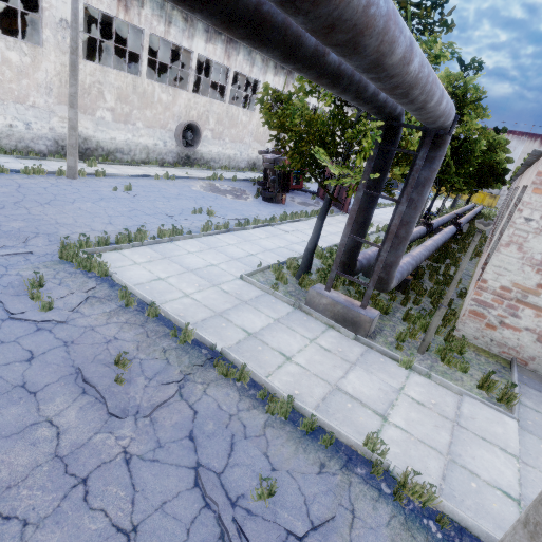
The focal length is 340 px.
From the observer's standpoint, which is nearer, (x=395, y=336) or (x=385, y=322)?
(x=395, y=336)

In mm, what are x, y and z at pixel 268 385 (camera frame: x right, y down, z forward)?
(-52, 1958, 5837)

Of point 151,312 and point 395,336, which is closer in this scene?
point 151,312

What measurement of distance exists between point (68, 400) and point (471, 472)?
6.10m

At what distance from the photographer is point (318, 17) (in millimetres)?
2355

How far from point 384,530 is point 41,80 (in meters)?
22.3

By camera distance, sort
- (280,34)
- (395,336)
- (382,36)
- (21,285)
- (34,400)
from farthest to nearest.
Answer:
(395,336) → (21,285) → (34,400) → (280,34) → (382,36)

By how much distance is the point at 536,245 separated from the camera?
27.7 feet

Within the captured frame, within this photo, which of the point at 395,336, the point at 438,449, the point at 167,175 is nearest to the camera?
the point at 438,449

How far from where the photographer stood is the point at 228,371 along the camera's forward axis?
5.86m

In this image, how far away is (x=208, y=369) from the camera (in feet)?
19.6

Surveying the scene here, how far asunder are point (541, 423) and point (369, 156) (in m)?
6.46

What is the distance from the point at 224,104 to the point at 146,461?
28.5 m

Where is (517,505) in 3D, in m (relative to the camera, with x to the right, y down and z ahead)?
(3.49, 3.34, 5.05)

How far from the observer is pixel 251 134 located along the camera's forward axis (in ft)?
105

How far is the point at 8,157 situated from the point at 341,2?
19.8m

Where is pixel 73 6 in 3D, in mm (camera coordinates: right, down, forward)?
(-7908, -10539, 12980)

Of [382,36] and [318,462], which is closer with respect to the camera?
[382,36]

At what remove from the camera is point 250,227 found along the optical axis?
48.2 feet

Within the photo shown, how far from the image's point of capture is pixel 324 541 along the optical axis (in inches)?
154

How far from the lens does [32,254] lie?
816cm

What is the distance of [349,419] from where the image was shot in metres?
5.74

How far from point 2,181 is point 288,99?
38.5 ft
